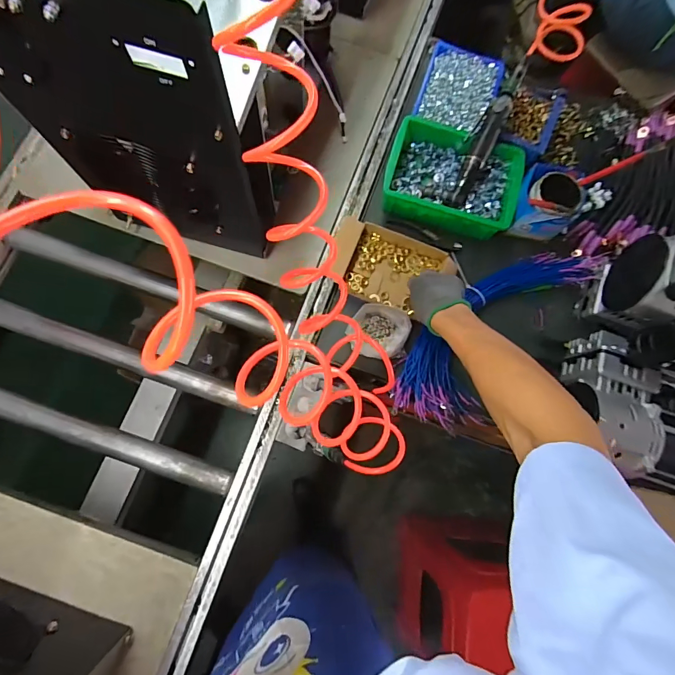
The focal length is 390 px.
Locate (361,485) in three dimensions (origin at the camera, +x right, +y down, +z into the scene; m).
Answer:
(0.082, 0.507, 1.333)

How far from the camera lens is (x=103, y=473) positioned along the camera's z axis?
87.8 cm

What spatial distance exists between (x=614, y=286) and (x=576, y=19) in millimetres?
450

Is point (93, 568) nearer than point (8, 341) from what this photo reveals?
Yes

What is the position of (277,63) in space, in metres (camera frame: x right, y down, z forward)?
(-0.049, -0.226, 0.320)

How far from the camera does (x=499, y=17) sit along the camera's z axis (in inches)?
64.59

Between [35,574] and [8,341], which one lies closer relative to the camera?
[35,574]

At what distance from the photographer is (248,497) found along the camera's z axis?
0.664 meters

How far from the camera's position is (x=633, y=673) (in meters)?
0.166

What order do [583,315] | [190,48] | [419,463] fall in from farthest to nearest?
[419,463] → [583,315] → [190,48]

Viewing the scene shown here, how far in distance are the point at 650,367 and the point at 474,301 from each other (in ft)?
0.946

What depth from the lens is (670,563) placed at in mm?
215

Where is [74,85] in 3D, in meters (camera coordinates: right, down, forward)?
(-0.297, -0.285, 0.438)

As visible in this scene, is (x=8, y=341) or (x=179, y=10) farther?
(x=8, y=341)

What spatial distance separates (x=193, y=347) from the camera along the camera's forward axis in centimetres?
95.0

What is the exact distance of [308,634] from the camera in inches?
18.87

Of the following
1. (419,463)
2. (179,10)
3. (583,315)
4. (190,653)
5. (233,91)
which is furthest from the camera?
(419,463)

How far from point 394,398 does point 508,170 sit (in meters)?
0.505

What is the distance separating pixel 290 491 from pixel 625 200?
1.238 meters

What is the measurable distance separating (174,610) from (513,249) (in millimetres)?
878

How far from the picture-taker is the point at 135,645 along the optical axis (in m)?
0.603

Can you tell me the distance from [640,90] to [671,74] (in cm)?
6.9

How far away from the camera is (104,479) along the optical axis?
880 mm
